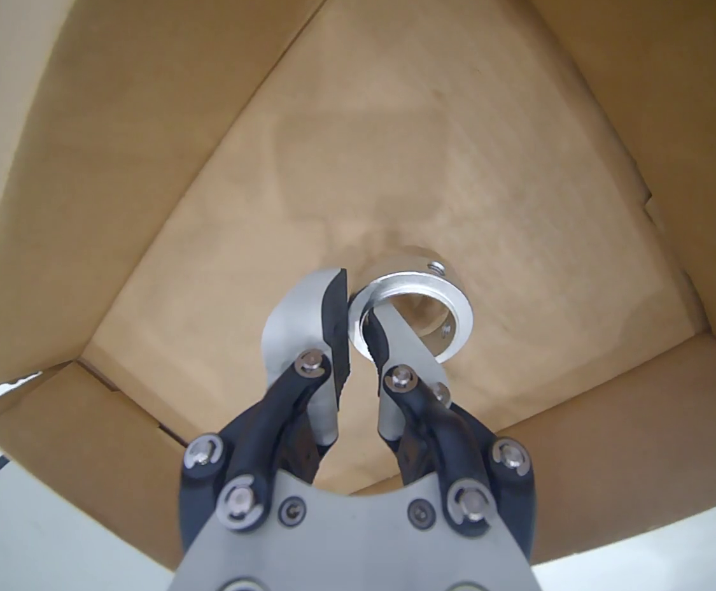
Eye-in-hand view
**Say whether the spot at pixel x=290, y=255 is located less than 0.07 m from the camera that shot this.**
No.

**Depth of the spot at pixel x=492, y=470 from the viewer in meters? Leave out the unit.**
0.069

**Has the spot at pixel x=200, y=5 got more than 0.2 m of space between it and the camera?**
No.

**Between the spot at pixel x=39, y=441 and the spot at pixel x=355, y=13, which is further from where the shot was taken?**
spot at pixel x=39, y=441

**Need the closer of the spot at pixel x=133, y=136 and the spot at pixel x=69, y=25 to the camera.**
spot at pixel x=69, y=25

